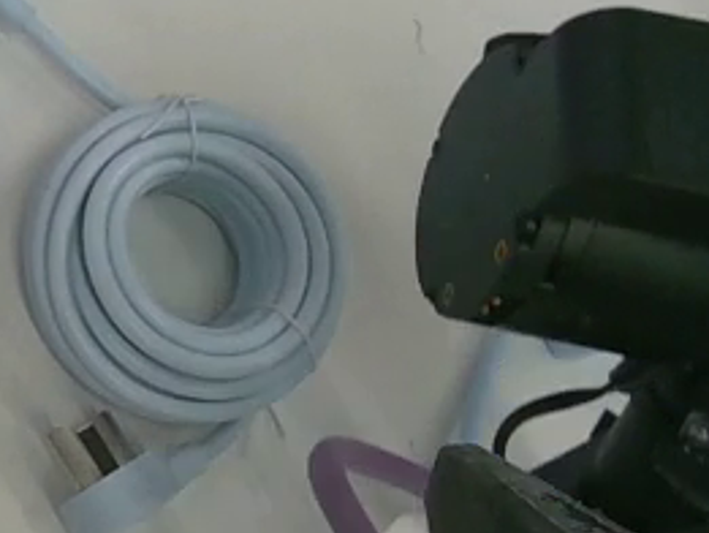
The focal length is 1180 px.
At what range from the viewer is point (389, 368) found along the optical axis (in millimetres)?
440

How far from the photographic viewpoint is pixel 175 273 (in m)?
0.403

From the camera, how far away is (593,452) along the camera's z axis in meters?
0.302

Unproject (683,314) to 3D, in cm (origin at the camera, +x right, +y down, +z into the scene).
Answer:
(6.0, 0.9, 24.0)

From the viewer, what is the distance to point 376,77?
0.483 meters

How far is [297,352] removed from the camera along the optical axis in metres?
0.376

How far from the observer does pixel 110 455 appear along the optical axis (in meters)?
0.357

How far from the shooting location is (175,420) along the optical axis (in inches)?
14.12

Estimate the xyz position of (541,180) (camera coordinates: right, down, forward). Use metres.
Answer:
(0.031, -0.015, 0.218)

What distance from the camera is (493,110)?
0.240 m

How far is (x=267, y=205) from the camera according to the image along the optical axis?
15.17 inches
